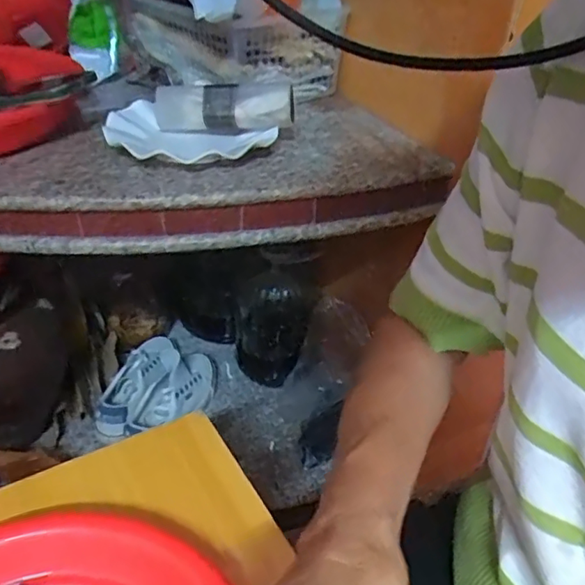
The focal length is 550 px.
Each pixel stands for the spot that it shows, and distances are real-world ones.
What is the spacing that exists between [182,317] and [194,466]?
28.15 inches

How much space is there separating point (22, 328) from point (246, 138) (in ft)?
1.746

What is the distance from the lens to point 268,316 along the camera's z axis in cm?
95.4

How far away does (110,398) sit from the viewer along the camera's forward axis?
3.008 ft

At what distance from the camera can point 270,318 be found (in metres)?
0.955

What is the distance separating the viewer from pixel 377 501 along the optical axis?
24.5 cm

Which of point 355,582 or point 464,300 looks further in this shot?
point 464,300

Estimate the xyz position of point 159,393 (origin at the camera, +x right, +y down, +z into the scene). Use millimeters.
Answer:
(-220, 167, 917)

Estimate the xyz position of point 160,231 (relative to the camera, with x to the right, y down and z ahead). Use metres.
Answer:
(-0.126, -0.058, 0.530)

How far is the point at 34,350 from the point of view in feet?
3.036

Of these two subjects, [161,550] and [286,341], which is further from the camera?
[286,341]

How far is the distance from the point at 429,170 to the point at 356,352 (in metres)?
0.283

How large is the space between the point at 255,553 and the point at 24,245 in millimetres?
371

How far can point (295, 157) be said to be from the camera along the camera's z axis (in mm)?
600

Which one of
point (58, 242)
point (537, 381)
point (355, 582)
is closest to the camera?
point (355, 582)

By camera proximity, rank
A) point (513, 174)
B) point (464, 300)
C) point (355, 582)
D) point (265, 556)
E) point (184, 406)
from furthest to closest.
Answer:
point (184, 406)
point (464, 300)
point (265, 556)
point (513, 174)
point (355, 582)

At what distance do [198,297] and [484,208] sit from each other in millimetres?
817

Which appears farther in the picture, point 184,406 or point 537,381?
point 184,406

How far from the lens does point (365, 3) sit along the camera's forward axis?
752mm

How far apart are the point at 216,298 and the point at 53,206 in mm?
587

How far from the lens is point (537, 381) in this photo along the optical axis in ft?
0.825

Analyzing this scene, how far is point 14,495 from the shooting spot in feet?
1.150

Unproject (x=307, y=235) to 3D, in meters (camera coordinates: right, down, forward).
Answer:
(0.016, -0.060, 0.575)
